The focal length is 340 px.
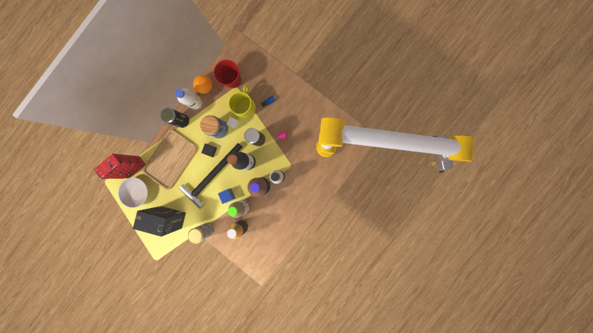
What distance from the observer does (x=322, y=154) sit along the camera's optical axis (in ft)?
3.977

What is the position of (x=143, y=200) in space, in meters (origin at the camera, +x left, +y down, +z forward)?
(0.586, 0.131, 1.279)

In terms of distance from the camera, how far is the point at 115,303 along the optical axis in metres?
2.043

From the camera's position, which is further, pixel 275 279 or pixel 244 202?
pixel 275 279

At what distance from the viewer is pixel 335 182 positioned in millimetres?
1242

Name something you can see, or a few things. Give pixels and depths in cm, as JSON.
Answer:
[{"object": "can", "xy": [201, 232], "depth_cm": 113.6}, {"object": "cube", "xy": [226, 195], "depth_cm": 122.4}, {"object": "box", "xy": [119, 166], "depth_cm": 114.1}, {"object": "tray", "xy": [169, 159], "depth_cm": 128.4}]

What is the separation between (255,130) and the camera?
1.130 meters

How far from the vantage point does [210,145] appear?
1.254m

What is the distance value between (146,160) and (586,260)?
2.318 meters

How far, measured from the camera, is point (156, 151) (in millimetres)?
1283

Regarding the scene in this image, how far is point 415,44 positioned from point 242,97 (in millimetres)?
1222

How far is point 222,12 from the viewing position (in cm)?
203.7

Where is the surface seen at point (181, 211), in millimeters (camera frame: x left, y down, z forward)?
(436, 172, 1270)

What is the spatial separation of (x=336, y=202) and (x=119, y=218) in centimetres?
132.4

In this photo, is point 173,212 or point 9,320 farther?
point 9,320

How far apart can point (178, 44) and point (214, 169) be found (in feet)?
2.347

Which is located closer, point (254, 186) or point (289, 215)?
point (254, 186)

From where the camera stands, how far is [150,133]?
1.909m
